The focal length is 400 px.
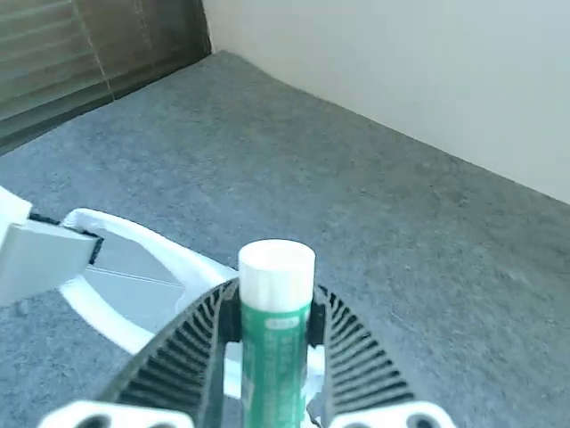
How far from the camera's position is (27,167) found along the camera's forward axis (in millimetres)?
510

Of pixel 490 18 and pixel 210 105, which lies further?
pixel 210 105

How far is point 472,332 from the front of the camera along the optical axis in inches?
13.16

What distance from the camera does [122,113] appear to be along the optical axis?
58.5 centimetres

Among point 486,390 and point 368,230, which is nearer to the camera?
point 486,390

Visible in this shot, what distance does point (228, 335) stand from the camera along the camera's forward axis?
4.51 inches

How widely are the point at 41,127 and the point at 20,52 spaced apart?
0.112 m

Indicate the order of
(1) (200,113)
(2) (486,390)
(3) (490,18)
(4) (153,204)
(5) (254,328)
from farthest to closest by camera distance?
(1) (200,113) → (4) (153,204) → (3) (490,18) → (2) (486,390) → (5) (254,328)

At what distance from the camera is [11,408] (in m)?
0.308

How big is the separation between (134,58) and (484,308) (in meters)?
0.640

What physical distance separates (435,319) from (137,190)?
0.351 metres

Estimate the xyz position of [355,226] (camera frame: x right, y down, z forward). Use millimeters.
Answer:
(62, 12, 418)

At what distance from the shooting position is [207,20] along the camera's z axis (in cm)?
67.4

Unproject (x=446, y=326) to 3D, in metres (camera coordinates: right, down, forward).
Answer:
(0.127, 0.094, 0.339)

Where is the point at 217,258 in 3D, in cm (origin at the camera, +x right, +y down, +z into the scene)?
(-7.8, 4.4, 39.9)

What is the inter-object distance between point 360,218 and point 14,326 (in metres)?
0.339

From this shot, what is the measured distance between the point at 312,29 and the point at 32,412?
1.659 ft

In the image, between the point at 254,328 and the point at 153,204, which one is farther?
the point at 153,204

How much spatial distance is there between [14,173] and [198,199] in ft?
0.807

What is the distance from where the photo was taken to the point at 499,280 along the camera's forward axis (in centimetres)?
36.7

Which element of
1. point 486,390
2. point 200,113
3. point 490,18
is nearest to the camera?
point 486,390

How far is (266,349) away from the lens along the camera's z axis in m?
0.114

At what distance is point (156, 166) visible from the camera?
501mm
